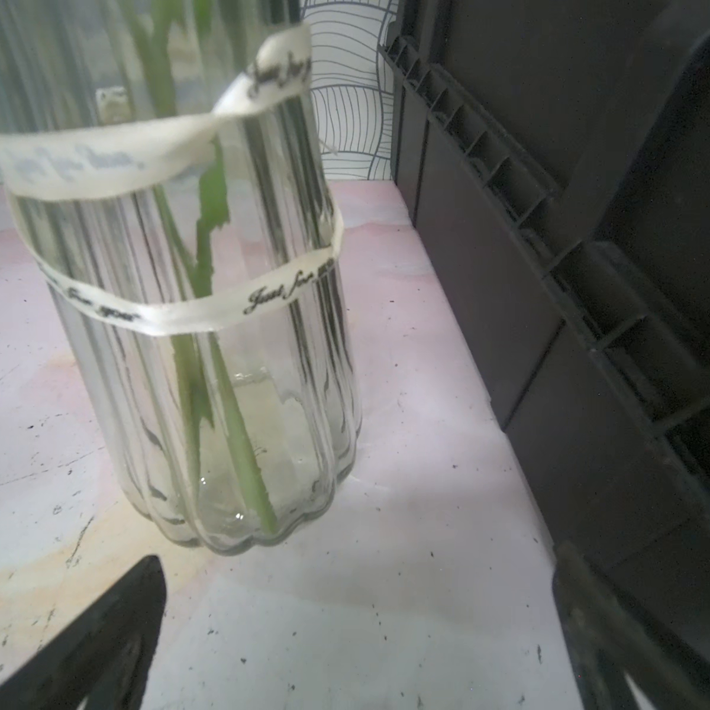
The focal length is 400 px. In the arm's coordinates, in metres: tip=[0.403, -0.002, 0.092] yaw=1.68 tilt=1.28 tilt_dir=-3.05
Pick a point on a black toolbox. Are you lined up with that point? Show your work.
Black toolbox: pixel (661, 168)
Going straight down, the gripper lands at: (344, 652)
Error right in the picture ≈ 0.079 m
Error up in the picture ≈ 0.075 m
Picture right, in the arm's axes = (cos(yaw), sin(yaw)) = (cos(1.68), sin(1.68)) = (-0.109, 0.994)
Picture up, in the arm's axes = (-sin(yaw), cos(yaw)) = (-0.994, -0.109)
Move = error right · picture right + error up · picture up = 0.079 · (-0.109, 0.994) + 0.075 · (-0.994, -0.109) = (-0.083, 0.070) m
Goal = tip + move = (0.403, -0.002) + (-0.083, 0.070) = (0.320, 0.068) m
Length of the move = √((-0.083)² + 0.070²) = 0.109 m
Lined up (within 0.02 m)? 0.109 ≥ 0.02, so no
